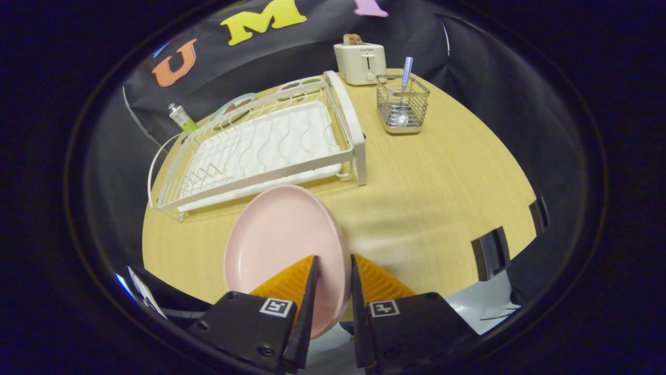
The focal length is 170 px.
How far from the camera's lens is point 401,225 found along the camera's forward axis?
0.622ft

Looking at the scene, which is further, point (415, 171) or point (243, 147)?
point (243, 147)

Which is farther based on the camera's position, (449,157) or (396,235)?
(449,157)

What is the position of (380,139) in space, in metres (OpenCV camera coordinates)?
(0.072, -0.103, 0.268)

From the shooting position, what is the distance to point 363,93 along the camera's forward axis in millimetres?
363

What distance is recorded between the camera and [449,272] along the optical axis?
14.4 cm

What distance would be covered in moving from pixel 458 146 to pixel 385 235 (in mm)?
233

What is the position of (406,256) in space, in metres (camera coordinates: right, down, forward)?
(0.079, 0.085, 0.169)

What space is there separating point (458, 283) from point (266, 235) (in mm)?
247

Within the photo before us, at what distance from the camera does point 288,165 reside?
179 millimetres

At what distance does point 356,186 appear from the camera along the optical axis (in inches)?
9.00

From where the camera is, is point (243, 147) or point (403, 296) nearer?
point (403, 296)

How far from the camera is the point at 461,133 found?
253mm

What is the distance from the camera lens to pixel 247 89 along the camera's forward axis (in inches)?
20.79

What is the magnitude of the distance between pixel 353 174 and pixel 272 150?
6.34 inches

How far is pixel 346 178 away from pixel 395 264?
0.480ft

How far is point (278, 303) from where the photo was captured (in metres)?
0.061

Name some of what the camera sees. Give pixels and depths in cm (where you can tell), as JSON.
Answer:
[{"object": "pink plate", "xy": [278, 245], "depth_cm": 16.9}, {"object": "wire basket", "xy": [402, 104]}, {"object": "toaster", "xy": [360, 62]}, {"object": "dish rack", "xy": [260, 146], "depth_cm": 29.8}, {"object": "wooden table", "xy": [432, 192], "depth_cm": 20.3}]
